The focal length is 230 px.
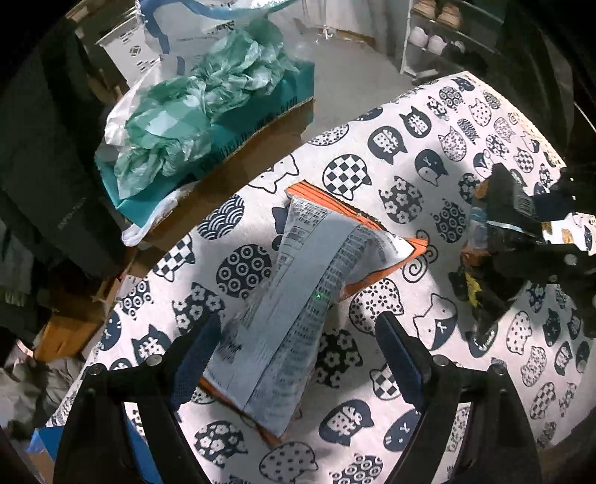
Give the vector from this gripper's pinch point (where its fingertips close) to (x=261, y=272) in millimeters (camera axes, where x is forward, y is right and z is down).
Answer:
(26, -24, -20)

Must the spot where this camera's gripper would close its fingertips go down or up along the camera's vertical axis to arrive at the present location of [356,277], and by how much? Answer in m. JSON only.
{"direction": "up", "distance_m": 0.023}

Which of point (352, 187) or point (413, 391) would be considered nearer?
point (413, 391)

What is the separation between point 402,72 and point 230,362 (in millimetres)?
1274

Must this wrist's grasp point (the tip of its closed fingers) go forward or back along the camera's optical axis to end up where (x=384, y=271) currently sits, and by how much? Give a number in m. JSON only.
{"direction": "back", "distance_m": 0.033}

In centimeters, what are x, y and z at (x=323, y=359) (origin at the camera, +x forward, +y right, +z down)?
(14.1, 1.8, 7.2)

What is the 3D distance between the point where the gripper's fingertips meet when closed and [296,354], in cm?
4.0

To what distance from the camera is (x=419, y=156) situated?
0.18 metres

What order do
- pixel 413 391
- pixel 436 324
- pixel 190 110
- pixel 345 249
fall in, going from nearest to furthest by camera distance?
1. pixel 413 391
2. pixel 345 249
3. pixel 436 324
4. pixel 190 110

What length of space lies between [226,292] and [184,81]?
0.24 metres

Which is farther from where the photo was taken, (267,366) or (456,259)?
(456,259)

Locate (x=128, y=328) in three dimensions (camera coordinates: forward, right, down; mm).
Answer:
(140, -136, 63)

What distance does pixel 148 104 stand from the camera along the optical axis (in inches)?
7.11

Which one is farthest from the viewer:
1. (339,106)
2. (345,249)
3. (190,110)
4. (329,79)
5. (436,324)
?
(329,79)

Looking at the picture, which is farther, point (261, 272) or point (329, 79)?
point (329, 79)

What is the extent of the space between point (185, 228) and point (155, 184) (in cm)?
9.3

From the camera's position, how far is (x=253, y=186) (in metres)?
0.16

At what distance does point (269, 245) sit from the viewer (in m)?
0.16

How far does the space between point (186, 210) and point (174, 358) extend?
0.800ft

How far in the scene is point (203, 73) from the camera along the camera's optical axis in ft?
0.65

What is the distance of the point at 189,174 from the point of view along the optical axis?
9.59 inches

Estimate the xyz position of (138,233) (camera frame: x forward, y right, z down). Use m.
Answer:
(0.247, -0.207, -0.023)

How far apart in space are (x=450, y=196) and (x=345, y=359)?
0.17 meters

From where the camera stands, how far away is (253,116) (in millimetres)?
255

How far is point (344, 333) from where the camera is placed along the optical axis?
14.6 centimetres

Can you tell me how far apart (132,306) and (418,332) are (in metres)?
0.22

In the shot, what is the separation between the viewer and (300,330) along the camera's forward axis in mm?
91
